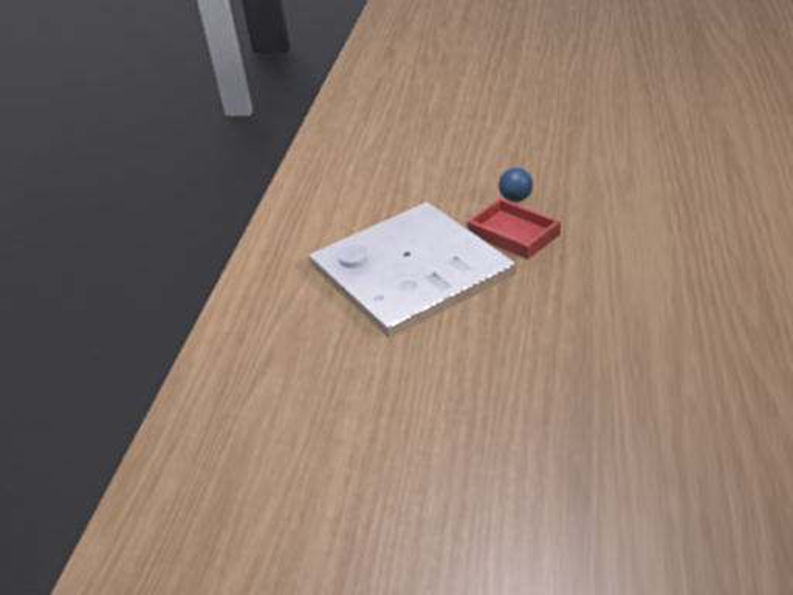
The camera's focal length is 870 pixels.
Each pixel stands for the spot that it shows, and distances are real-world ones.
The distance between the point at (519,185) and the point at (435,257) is 5.7 inches.
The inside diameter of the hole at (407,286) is 0.8 inches.
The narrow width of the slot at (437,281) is 0.5 inches.
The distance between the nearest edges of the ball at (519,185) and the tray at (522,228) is 0.4 inches.
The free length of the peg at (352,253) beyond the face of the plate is 0.3 inches.
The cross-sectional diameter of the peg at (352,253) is 1.3 inches.
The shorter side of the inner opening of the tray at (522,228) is 2.0 inches.
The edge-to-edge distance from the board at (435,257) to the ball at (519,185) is 2.8 inches.
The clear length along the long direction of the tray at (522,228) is 3.0 inches.
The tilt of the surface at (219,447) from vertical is 90 degrees.
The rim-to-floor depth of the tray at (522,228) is 0.6 inches.
